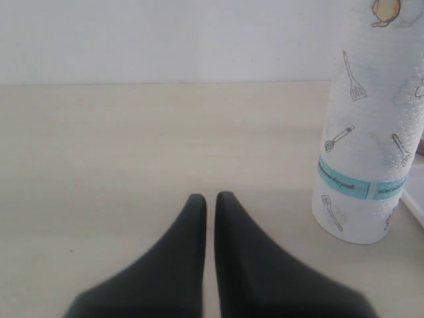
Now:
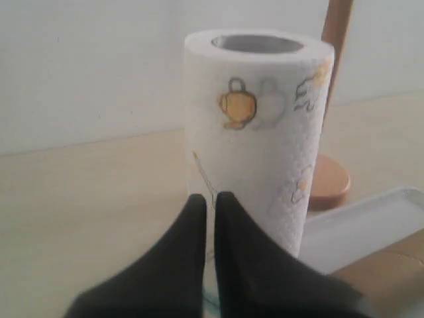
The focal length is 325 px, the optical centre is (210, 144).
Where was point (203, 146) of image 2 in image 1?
[351, 43]
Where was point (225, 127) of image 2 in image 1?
[373, 26]
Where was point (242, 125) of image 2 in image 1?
[386, 23]
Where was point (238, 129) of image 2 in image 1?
[382, 27]
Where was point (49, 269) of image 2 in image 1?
[208, 154]
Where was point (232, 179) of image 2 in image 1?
[370, 69]
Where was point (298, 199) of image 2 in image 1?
[420, 95]
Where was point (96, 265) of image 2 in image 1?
[240, 158]
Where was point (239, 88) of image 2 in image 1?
out of view
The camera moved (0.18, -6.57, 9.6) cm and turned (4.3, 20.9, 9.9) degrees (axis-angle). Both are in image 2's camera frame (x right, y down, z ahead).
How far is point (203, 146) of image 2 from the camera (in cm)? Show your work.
Same point in image 1: (351, 43)
Lens distortion: small
Without the rotation = (351, 43) rotated by (-4.3, -20.9, -9.9) degrees = (208, 65)
Parallax in y = 65 - 146 = -81 px
Pixels from centre = 65 - 144 = -79 px
Depth = (focal length * move down - pixels from centre * move ahead) / parallax = (325 * (-6.57) - (-79) * 9.6) / (-81) = (-2135.25 - (-758.4)) / (-81) = -1376.85 / (-81) = 17.0 cm
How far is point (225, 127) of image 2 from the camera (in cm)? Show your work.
Same point in image 1: (373, 26)
Lens distortion: small
Without the rotation = (373, 26) rotated by (-4.3, -20.9, -9.9) degrees = (224, 49)
Parallax in y = 49 - 127 = -78 px
Pixels from centre = 49 - 144 = -95 px
Depth = (focal length * move down - pixels from centre * move ahead) / parallax = (325 * (-6.57) - (-95) * 9.6) / (-78) = (-2135.25 - (-912)) / (-78) = -1223.25 / (-78) = 15.7 cm
